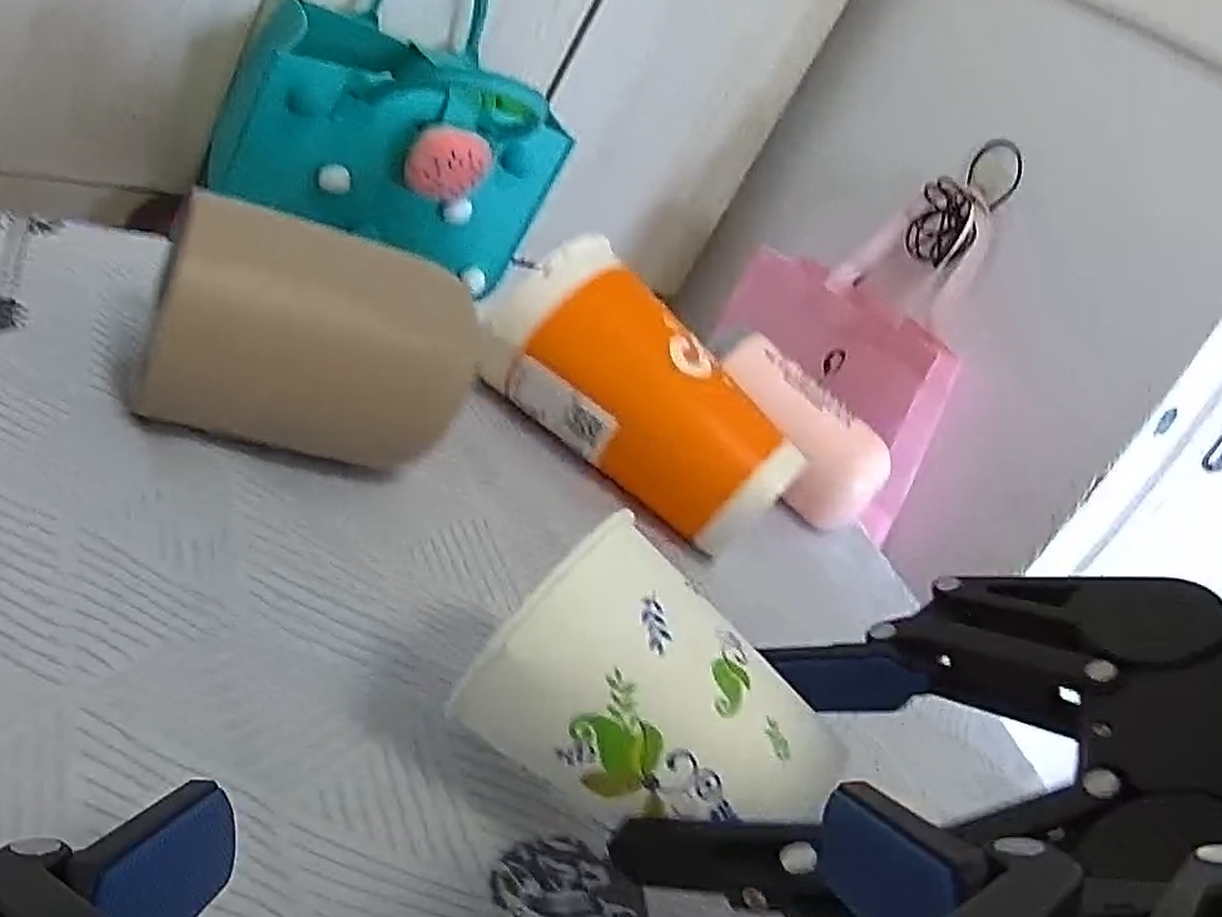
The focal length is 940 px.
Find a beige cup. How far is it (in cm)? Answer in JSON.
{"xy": [304, 338], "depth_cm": 26.9}
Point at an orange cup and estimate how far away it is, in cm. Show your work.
Pixel: (596, 361)
Edges: (519, 281), (744, 524)
Span in the image = √((744 - 519)² + (524 - 281)²) = 331 px
Real span ≈ 13.4 cm
Depth = focal length · real span / span in the image = 940 · 13.4 / 331 = 38.1 cm
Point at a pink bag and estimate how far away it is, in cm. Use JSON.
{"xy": [847, 321], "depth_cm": 96.7}
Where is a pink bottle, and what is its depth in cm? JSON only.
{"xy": [847, 467], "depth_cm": 44.7}
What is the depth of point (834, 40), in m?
1.066
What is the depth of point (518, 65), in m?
0.910
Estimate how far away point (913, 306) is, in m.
0.929
